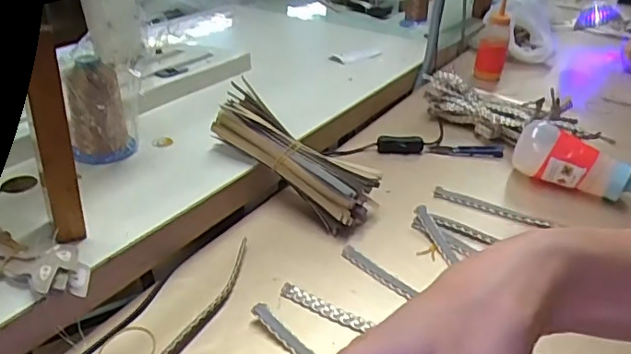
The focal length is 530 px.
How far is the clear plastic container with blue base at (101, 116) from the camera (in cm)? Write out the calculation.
Edge pixels: (96, 55), (96, 164)
Real span ≈ 11.8 cm
Span in pixels = 164 - 55 = 109 px
Distance = focal length · real span / span in pixels = 530 · 11.8 / 109 = 57.4 cm
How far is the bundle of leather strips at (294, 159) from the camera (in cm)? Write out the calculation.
Edge pixels: (220, 107), (368, 211)
Real span ≈ 20.3 cm
Span in pixels = √((368 - 220)² + (211 - 107)²) = 181 px
Distance = focal length · real span / span in pixels = 530 · 20.3 / 181 = 59.4 cm
